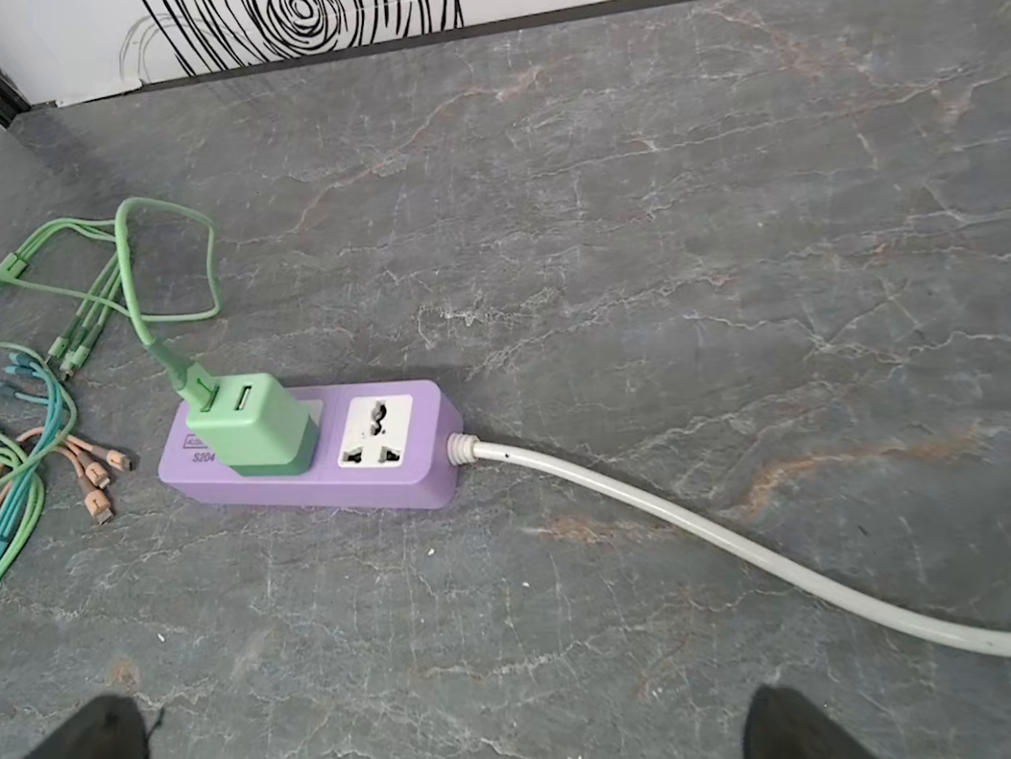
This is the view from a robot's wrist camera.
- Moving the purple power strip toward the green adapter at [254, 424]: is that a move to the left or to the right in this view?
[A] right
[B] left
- B
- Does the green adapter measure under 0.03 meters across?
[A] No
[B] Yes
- A
